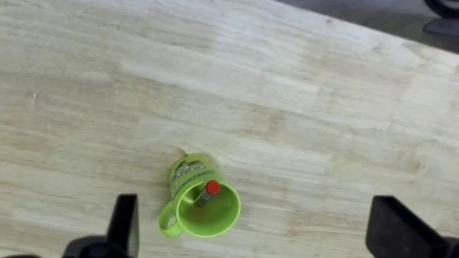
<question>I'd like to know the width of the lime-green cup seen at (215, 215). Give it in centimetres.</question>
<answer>about 8.9 cm</answer>
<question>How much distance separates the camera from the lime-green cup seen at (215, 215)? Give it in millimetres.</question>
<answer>about 594 mm</answer>
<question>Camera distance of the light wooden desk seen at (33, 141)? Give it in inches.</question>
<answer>about 23.2 in</answer>
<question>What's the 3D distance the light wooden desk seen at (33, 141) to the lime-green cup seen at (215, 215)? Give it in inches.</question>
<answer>about 10.7 in</answer>
